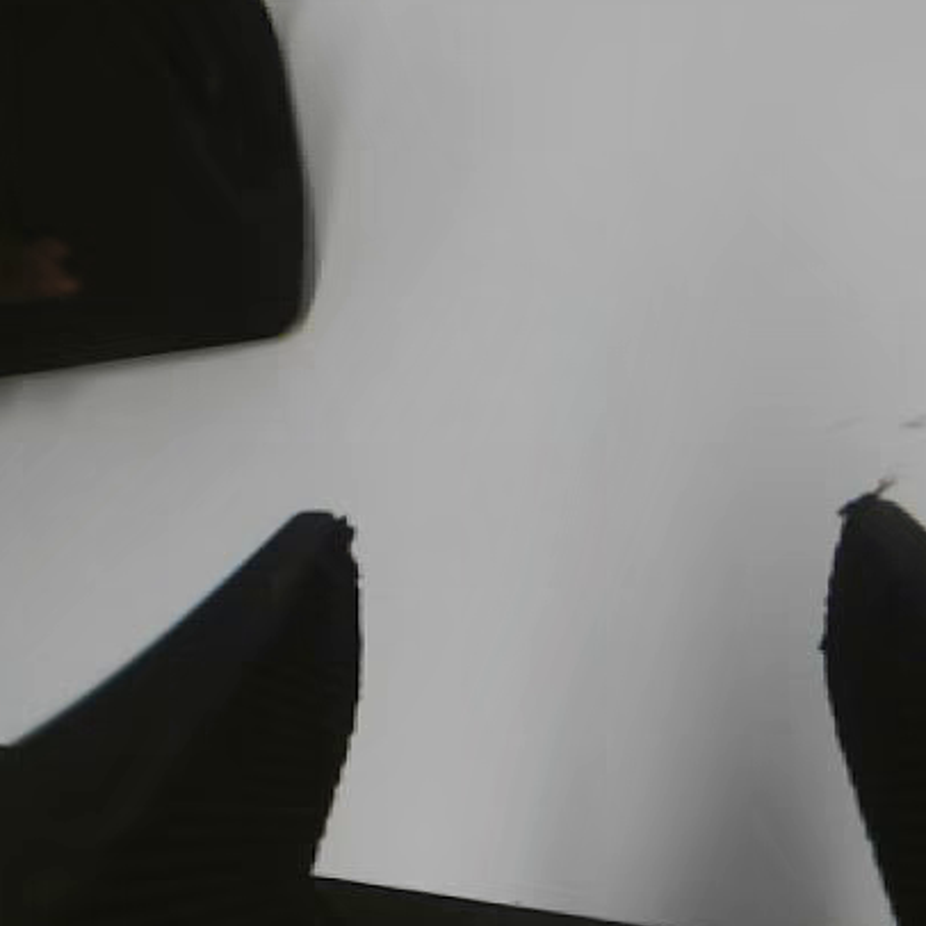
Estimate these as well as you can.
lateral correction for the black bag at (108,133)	left
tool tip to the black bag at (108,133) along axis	23.1 centimetres
